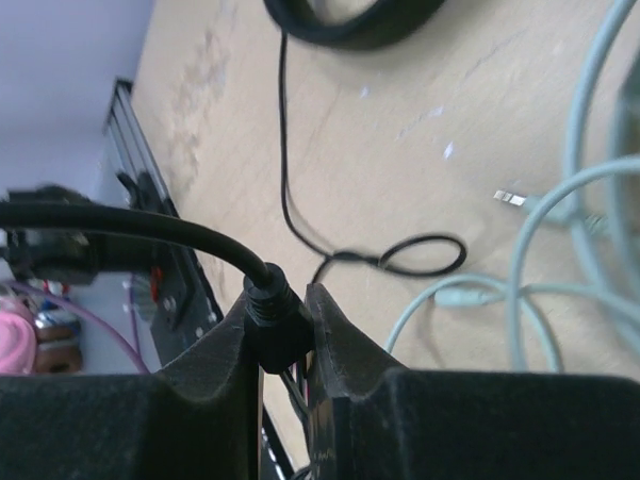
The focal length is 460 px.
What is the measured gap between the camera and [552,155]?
7.48 inches

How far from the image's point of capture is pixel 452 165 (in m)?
0.226

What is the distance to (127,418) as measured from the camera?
3.1 cm

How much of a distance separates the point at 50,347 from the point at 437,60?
0.760 meters

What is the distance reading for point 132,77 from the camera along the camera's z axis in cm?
65.9

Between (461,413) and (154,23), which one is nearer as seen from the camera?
(461,413)

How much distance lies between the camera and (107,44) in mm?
612

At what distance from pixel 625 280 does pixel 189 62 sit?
43.5 cm

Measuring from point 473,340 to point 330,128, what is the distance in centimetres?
15.6

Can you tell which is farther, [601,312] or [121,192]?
[121,192]

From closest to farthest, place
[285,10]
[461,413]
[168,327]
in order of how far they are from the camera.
[461,413]
[285,10]
[168,327]

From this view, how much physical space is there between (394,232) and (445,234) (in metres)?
0.032

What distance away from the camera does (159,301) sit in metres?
0.489

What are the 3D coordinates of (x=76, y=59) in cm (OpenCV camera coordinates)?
(-33.2, -24.7, 60.7)

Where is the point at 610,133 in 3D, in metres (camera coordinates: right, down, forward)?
(0.104, -0.038, 0.172)

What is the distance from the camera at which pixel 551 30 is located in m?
0.191

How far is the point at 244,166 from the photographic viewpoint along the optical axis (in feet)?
1.244

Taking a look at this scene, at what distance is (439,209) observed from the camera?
0.231 meters

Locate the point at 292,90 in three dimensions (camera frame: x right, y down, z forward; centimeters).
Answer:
(-2.0, -10.6, 32.9)

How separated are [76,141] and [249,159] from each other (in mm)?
455

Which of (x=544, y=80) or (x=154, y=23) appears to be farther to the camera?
(x=154, y=23)

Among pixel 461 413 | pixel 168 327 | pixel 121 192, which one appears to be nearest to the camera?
pixel 461 413

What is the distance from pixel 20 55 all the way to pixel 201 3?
298mm
